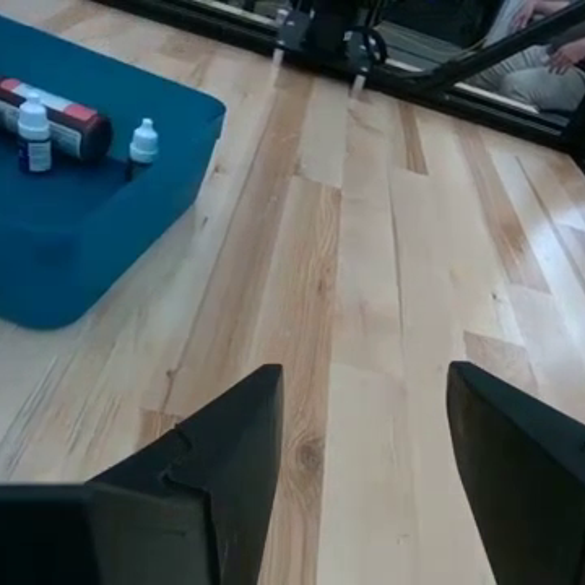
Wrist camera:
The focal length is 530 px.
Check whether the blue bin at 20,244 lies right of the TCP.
no

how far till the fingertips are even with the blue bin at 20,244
105mm

